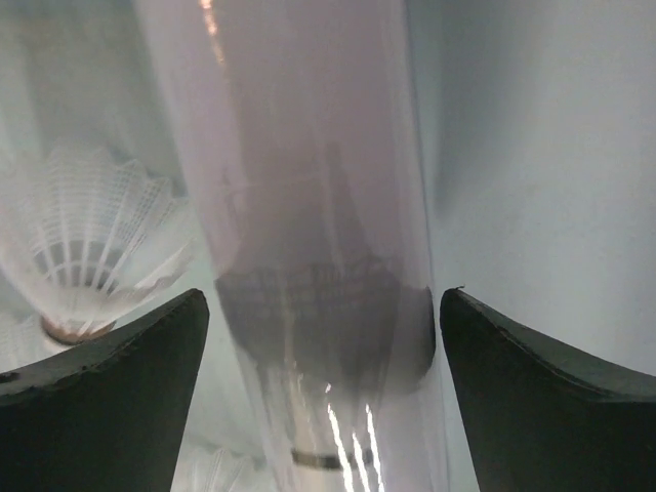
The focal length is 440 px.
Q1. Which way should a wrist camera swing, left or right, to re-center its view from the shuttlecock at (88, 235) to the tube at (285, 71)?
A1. Right.

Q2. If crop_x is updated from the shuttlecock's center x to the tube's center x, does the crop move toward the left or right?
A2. Right.

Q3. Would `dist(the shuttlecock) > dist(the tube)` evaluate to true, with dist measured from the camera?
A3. Yes.

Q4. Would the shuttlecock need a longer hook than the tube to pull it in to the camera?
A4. Yes.

